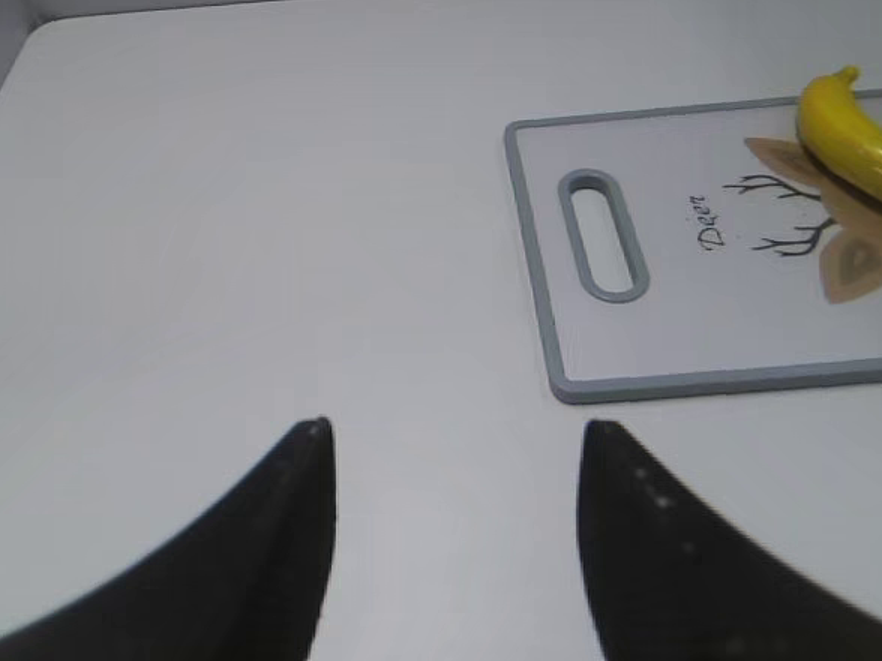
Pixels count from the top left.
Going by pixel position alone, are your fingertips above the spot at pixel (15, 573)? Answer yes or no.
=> Yes
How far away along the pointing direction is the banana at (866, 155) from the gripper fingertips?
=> 33.2 centimeters
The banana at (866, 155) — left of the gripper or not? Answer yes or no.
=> No
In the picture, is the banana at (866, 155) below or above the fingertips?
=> Above
